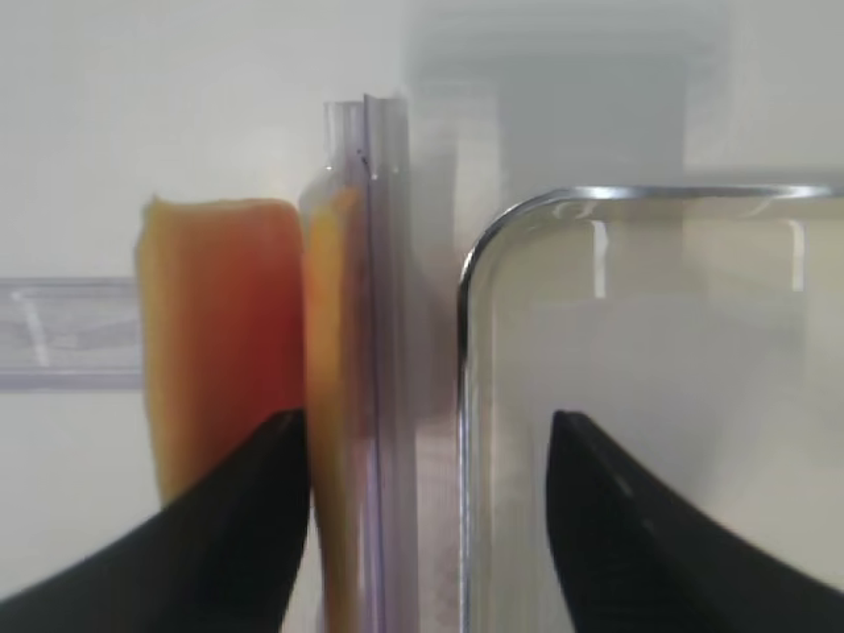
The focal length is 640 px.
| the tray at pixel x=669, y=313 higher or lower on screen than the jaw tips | Higher. |
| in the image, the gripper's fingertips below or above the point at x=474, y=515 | Above. |
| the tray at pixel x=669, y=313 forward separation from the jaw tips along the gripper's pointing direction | 0.072m. |
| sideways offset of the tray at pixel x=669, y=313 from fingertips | Right: 0.072m. |
